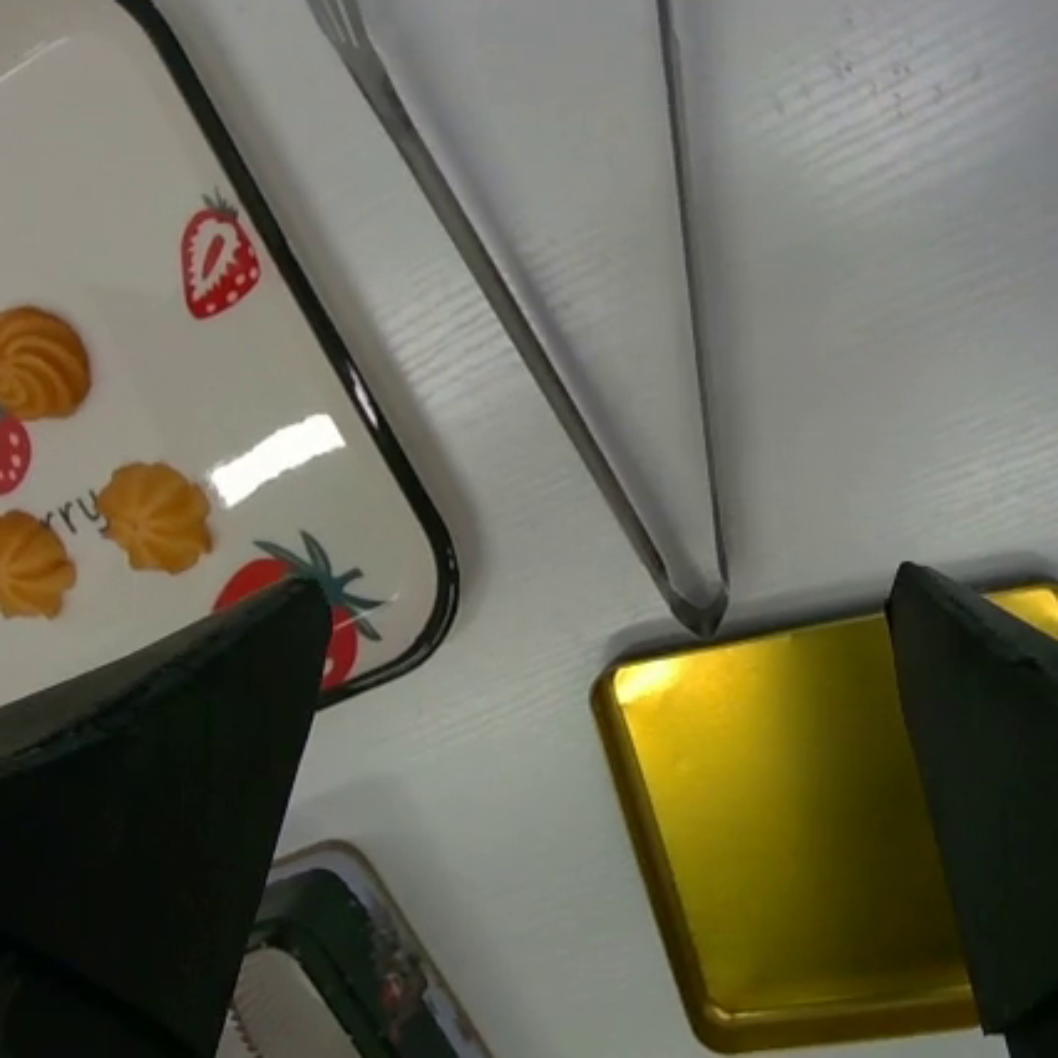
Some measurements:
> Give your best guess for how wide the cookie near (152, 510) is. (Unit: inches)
1.8 inches
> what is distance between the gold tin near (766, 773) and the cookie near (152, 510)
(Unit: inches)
9.8 inches
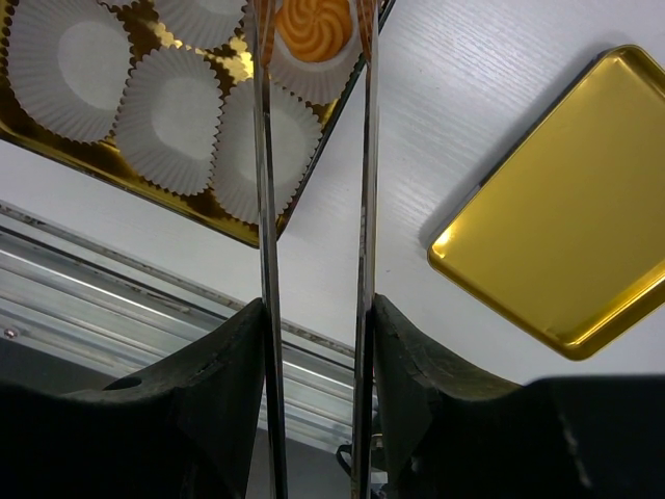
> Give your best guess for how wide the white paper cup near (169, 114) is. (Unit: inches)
2.1 inches
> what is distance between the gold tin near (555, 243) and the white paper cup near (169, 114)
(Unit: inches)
10.7 inches
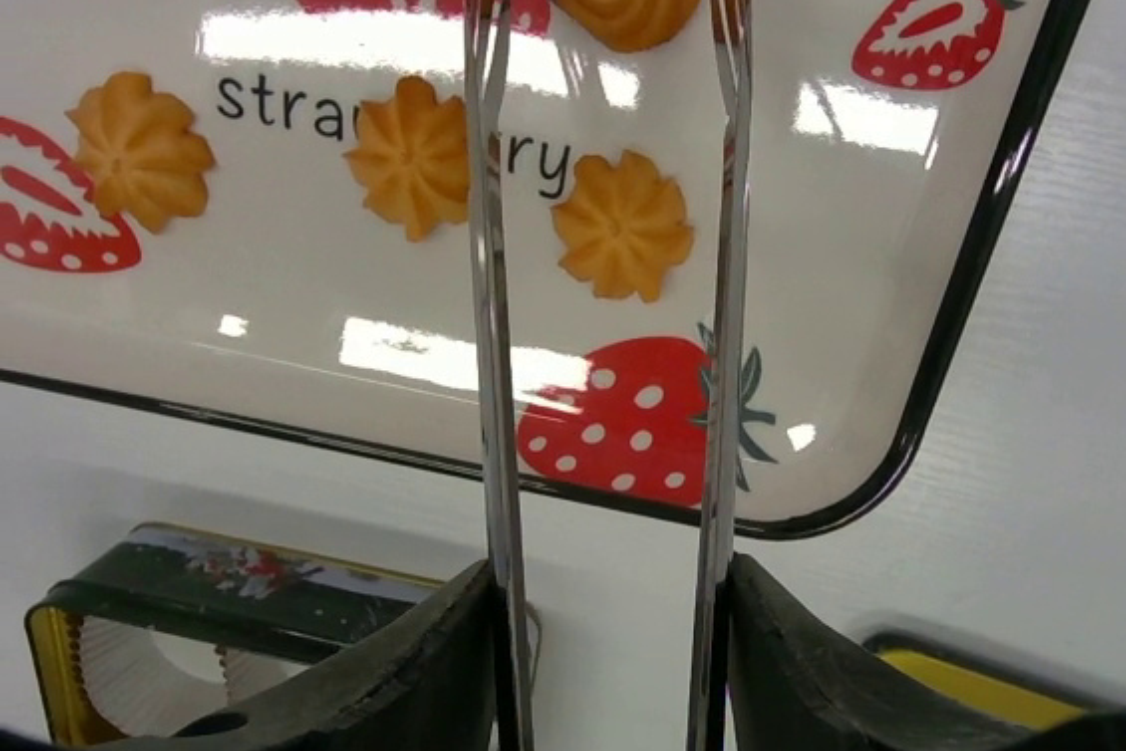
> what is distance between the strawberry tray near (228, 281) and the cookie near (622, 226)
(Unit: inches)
5.2 inches
